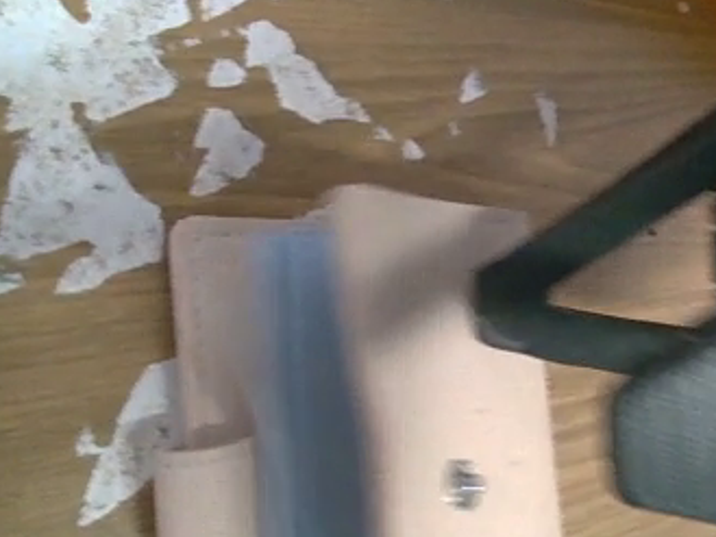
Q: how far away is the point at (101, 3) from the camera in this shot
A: ~16.5 cm
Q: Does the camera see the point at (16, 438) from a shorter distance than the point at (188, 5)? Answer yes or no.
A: yes
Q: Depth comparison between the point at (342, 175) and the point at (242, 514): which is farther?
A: the point at (342, 175)
